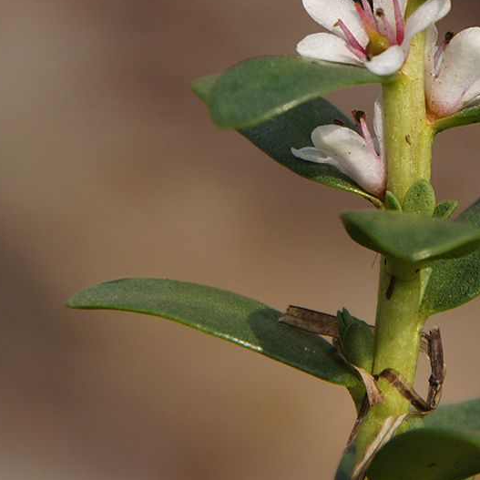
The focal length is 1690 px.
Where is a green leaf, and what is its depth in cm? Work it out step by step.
Pixel: (222, 322)
Edge pixels: (76, 292), (360, 379)
Size in the image = sqrt((360 - 76)^2 + (379 - 292)^2) = 297 px
Physical size ≈ 1.1 cm
Depth = focal length * physical size / size in the image = 1690 * 1.1 / 297 = 6.3 cm
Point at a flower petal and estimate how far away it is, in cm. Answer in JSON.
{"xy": [459, 70], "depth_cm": 6.3}
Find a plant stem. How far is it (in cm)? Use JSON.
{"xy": [395, 325], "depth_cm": 6.4}
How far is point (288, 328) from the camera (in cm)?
6.5
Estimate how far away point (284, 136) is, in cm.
6.7
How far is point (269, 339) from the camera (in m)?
0.064
